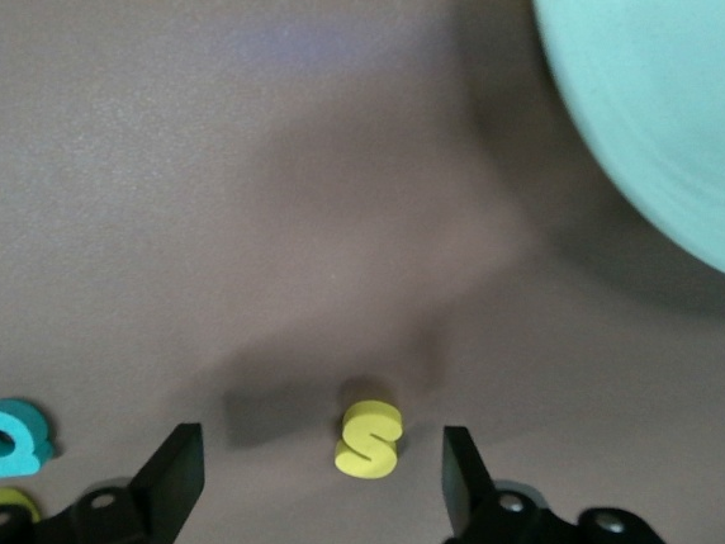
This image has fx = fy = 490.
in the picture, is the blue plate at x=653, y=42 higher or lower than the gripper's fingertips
higher
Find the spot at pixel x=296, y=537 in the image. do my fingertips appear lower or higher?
higher
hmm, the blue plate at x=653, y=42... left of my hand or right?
right
